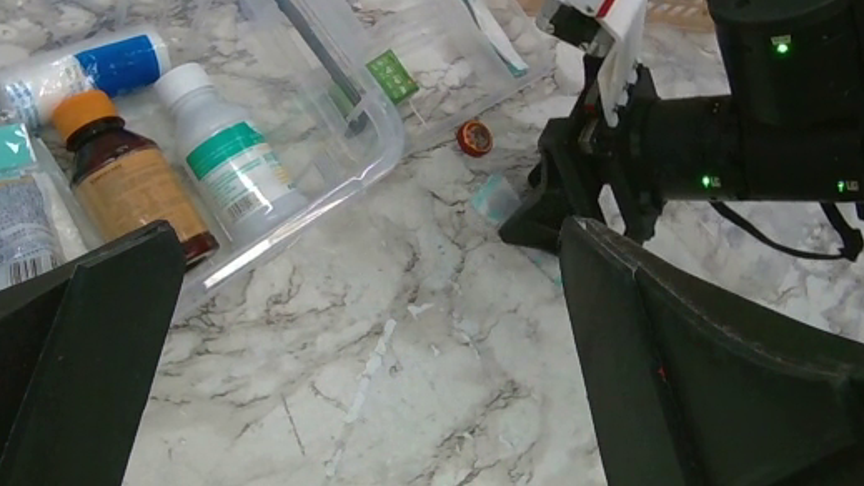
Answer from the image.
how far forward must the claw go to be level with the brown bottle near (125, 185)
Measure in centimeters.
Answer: 9.9 centimeters
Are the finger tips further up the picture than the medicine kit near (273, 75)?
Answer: no
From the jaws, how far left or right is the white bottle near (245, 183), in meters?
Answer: 0.069 meters to the left
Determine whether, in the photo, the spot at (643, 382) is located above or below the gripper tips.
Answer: below
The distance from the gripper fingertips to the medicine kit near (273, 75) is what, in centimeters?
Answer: 27.9 centimeters
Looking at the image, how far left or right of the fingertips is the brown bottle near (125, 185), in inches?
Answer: 4.6 inches to the left
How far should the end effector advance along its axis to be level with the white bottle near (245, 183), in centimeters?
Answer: 11.5 centimeters
